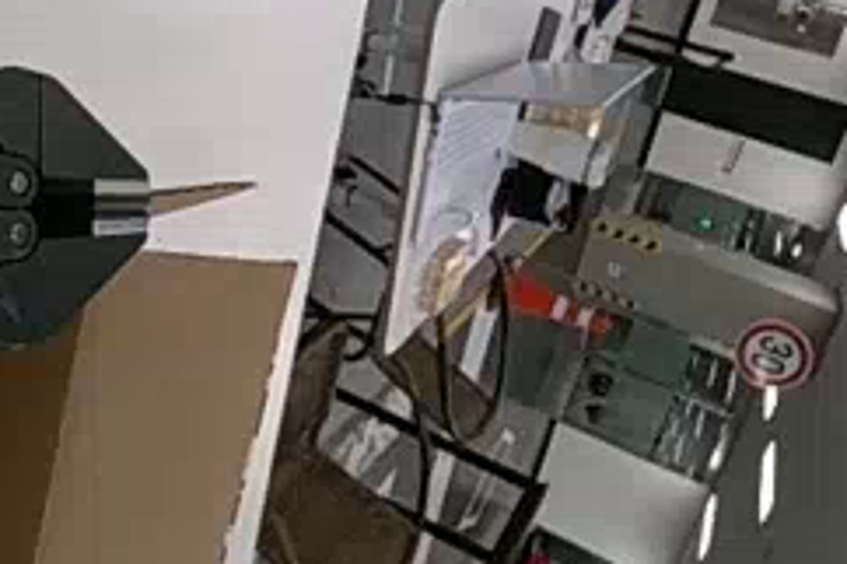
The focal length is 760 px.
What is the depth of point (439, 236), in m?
1.237
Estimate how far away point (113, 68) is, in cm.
38.5
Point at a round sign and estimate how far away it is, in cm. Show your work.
Position in the image: (778, 359)
Opposite edges: (740, 353), (813, 353)
Size in the image = 813 - 740 = 73 px
Physical size ≈ 42.8 cm
Depth = focal length * physical size / size in the image = 760 * 42.8 / 73 = 445.6 cm
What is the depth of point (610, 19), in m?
1.728
